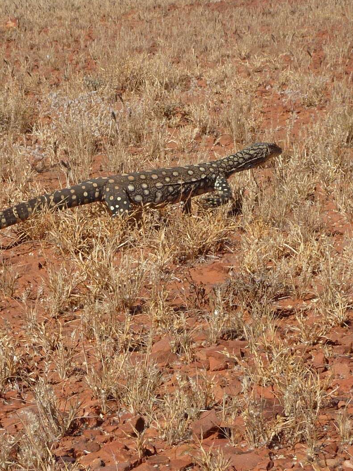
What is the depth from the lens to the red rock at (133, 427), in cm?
314.3
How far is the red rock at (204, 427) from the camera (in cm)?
306.2
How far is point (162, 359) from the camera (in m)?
3.703
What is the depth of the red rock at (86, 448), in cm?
299.6
